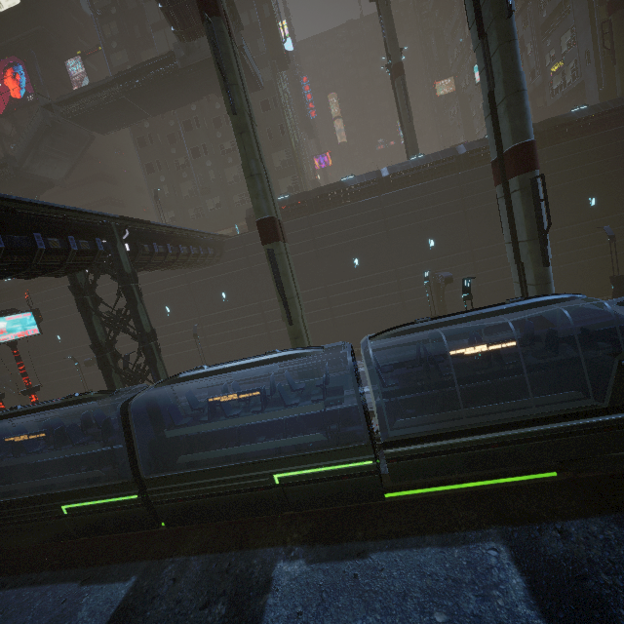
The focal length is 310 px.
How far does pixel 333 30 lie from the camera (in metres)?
75.5

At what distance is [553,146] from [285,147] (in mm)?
25495

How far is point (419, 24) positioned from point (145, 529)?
89.5m

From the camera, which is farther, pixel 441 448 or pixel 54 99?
pixel 54 99

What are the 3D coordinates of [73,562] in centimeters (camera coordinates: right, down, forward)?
(-932, 978, 1220)

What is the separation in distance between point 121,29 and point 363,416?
48359mm

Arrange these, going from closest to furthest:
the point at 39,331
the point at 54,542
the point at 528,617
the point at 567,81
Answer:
the point at 528,617, the point at 54,542, the point at 39,331, the point at 567,81

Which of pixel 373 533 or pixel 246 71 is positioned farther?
pixel 246 71

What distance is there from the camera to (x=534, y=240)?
12.2 m

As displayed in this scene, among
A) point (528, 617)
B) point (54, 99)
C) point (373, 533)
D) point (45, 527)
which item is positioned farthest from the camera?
point (54, 99)

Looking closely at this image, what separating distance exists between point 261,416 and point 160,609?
20.8ft

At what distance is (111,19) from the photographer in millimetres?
34562

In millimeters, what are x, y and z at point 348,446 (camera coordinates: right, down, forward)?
(1128, 4136, 9625)

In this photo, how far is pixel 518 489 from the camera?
1033cm

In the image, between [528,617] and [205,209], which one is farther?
[205,209]

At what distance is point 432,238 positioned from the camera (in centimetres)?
2511

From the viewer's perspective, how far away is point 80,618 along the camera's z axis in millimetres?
9758

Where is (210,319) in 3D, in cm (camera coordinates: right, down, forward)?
(-931, 67, 2850)

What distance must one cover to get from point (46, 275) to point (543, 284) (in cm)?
2080

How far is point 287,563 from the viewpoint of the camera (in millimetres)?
9844

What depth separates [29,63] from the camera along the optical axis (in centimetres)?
3878

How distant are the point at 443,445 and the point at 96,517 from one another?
12.5 m

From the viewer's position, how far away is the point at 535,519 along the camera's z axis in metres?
9.21
